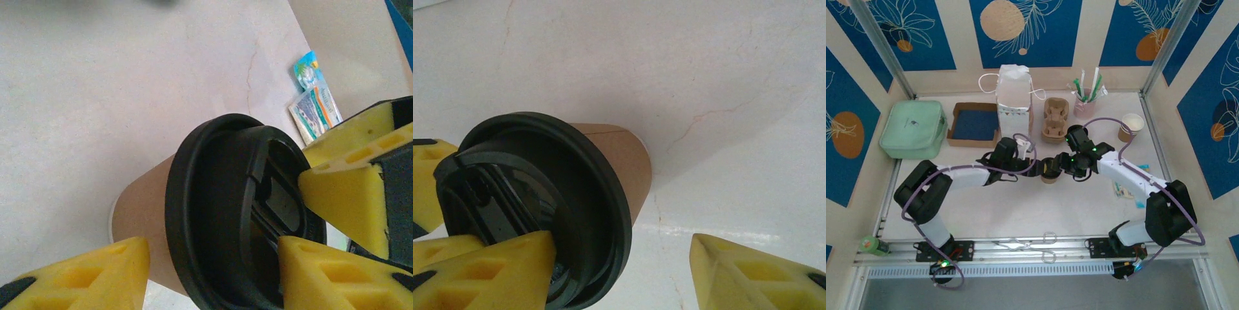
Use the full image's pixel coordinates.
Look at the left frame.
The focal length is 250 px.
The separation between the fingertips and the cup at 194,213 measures 1.6 cm.
